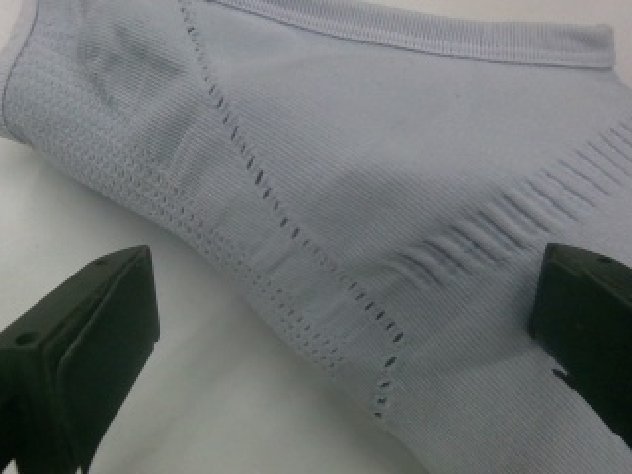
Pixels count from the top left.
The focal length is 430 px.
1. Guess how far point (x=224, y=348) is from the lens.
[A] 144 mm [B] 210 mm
A
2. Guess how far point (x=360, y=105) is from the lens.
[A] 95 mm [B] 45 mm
A
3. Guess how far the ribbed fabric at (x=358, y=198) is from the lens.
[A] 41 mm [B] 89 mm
B
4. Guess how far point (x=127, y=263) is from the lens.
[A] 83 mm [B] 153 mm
A
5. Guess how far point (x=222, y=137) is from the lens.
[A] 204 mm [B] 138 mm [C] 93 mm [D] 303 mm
C
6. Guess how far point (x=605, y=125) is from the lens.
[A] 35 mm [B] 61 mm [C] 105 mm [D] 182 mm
C
